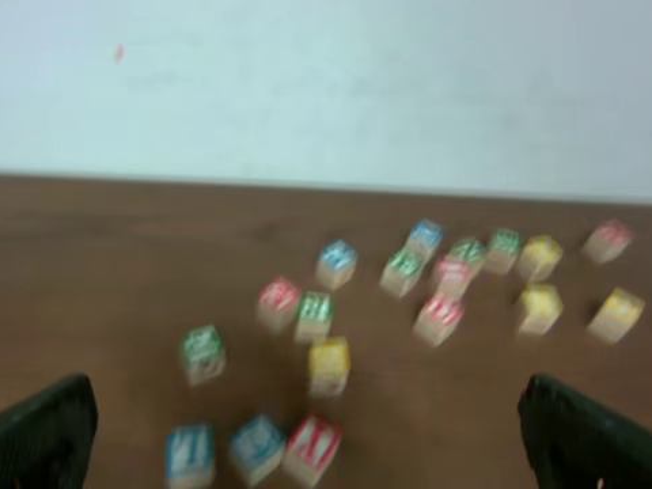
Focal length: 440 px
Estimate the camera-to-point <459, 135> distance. 0.575 m
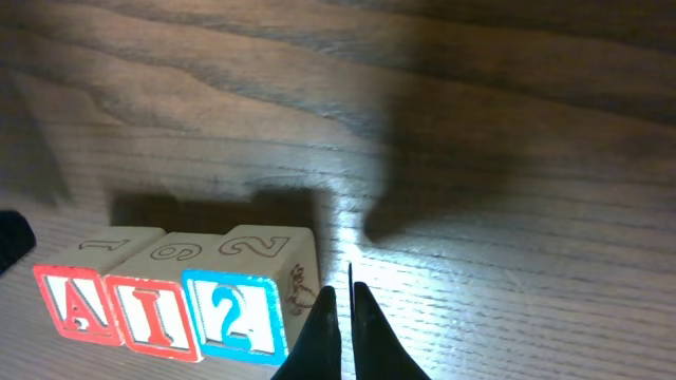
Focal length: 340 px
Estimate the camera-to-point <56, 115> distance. 0.128 m
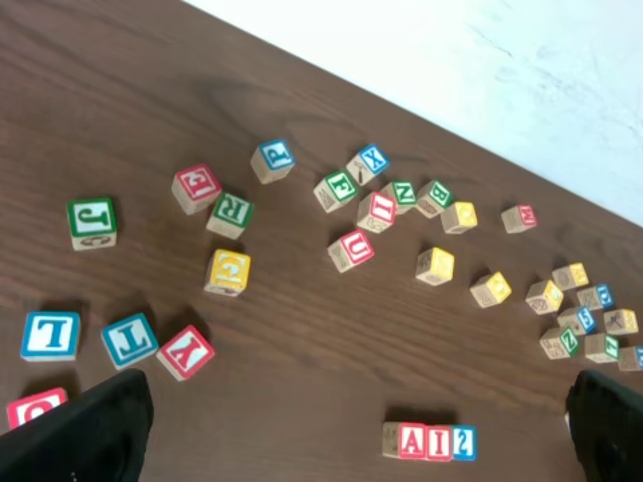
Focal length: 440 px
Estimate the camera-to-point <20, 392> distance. 0.318 m
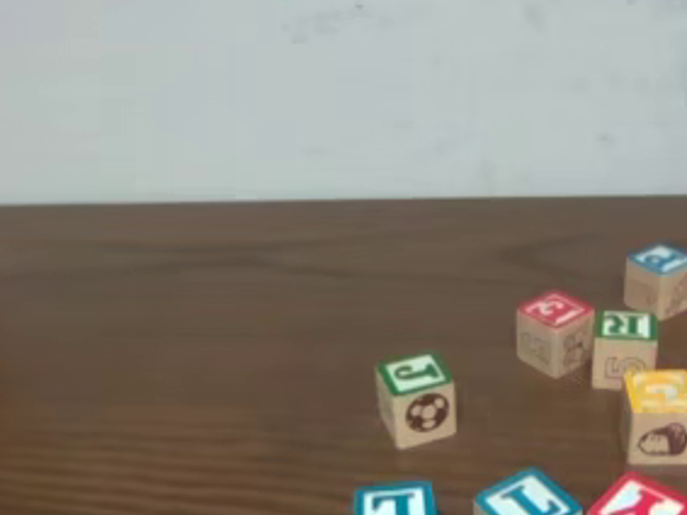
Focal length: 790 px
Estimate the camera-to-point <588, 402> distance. 0.375 m
